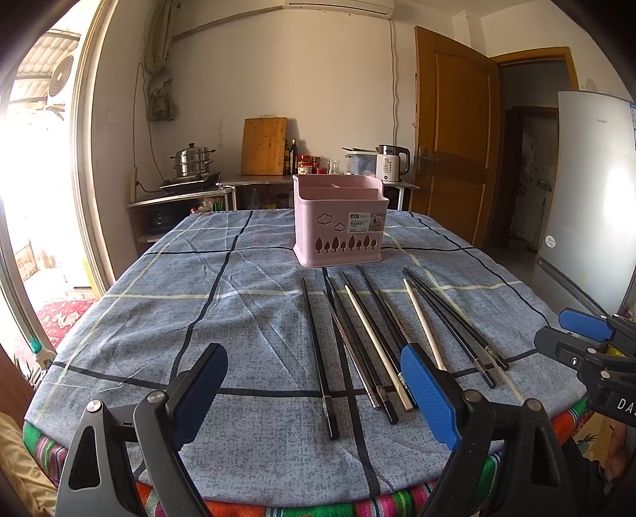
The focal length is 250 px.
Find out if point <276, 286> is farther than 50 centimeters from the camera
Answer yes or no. No
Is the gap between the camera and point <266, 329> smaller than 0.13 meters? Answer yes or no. No
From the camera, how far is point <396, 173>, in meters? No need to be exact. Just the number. 1.31
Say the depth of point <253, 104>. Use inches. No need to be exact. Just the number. 55
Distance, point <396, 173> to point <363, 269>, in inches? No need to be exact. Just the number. 46
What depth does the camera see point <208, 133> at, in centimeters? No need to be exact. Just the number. 146
